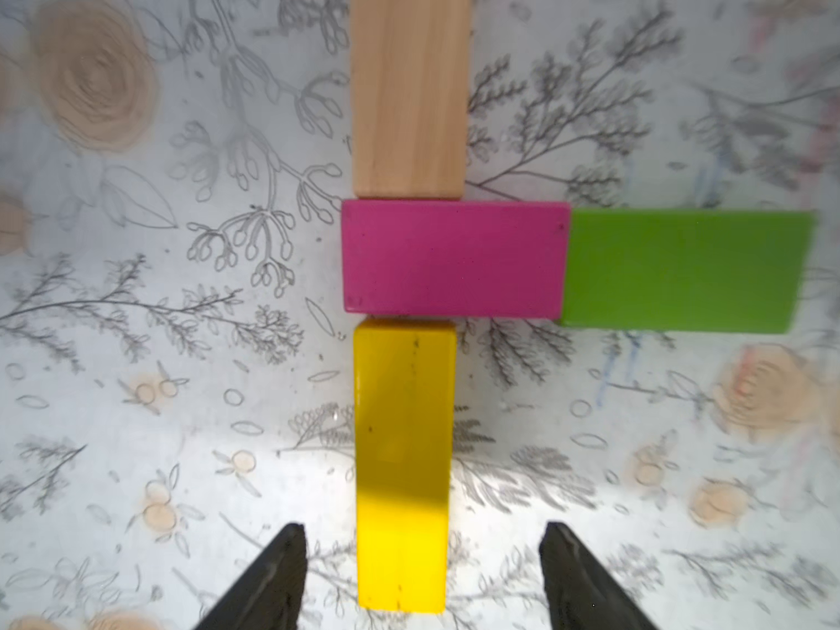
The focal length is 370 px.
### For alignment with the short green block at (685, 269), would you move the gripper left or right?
right

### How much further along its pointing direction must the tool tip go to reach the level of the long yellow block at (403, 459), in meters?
approx. 0.023 meters

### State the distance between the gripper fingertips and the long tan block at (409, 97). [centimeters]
approx. 10.5 centimeters

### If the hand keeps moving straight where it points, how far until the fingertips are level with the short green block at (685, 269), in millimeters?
approx. 32 millimeters

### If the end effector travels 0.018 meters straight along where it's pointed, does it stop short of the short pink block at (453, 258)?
yes

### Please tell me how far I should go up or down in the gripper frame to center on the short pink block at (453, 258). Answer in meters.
0.060 meters up

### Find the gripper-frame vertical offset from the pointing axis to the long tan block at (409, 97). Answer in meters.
0.095 meters up

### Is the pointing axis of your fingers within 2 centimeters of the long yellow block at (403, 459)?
yes

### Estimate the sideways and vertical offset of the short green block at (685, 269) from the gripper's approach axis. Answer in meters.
0.067 meters right; 0.058 meters up

